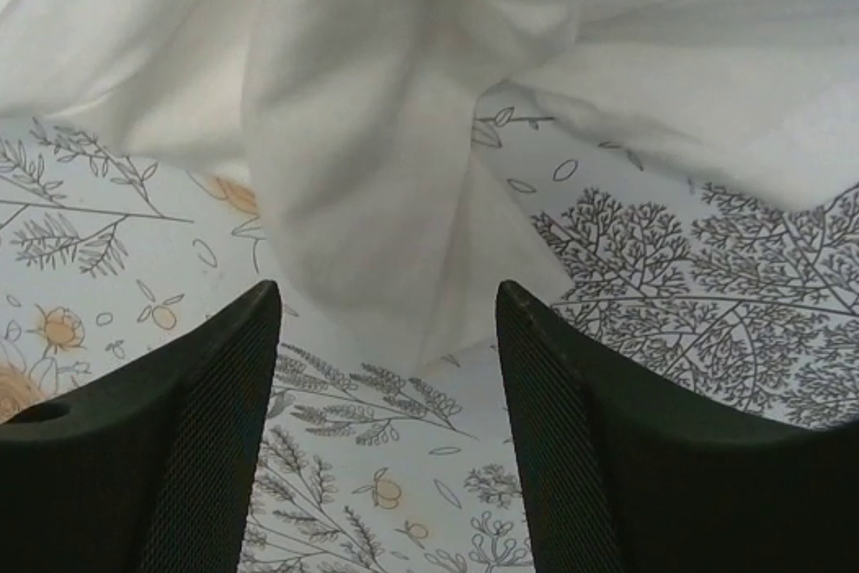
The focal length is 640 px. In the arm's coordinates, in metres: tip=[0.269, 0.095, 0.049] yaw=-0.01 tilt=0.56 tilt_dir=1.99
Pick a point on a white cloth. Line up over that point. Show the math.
White cloth: at (278, 0)
Where the gripper would land: (418, 238)
Offset right in the image: about -0.029 m
Offset up in the image: about 0.064 m
Image right, in the arm's axes = (cos(yaw), sin(yaw)) = (cos(-0.01), sin(-0.01)) = (1.000, -0.010)
Image up, in the arm's axes = (-sin(yaw), cos(yaw)) = (0.010, 1.000)
Move = offset right * image right + offset up * image up = -0.029 * (1.000, -0.010) + 0.064 * (0.010, 1.000) = (-0.028, 0.064) m
New position = tip + move = (0.269, 0.095) + (-0.028, 0.064) = (0.241, 0.159) m
Length of the move = sqrt((-0.028)^2 + 0.064^2) = 0.070 m
Lined up before the move (within 0.02 m)? 0.070 >= 0.02, so no
